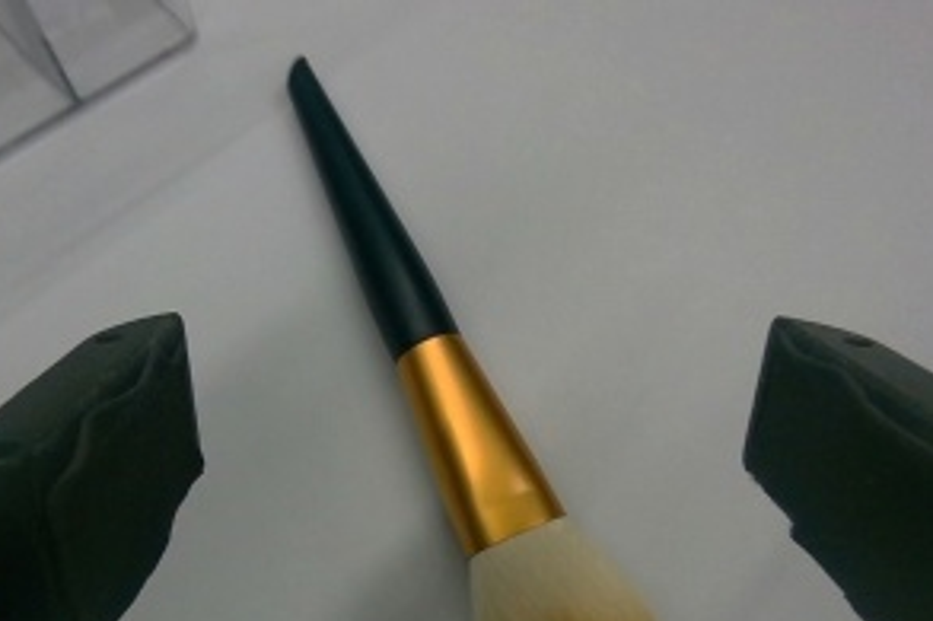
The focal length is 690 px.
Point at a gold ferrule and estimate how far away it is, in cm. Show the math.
Location: (498, 498)
Edges: (420, 346), (514, 534)
Span in pixels = √((514 - 420)² + (534 - 346)²) = 210 px
Actual span ≈ 4.7 cm
Depth = focal length × actual span / span in pixels = 690 × 4.7 / 210 = 15.4 cm
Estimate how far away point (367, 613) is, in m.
0.147
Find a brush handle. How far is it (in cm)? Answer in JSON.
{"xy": [405, 300], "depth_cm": 16.4}
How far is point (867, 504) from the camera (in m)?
0.077
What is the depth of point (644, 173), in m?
0.198
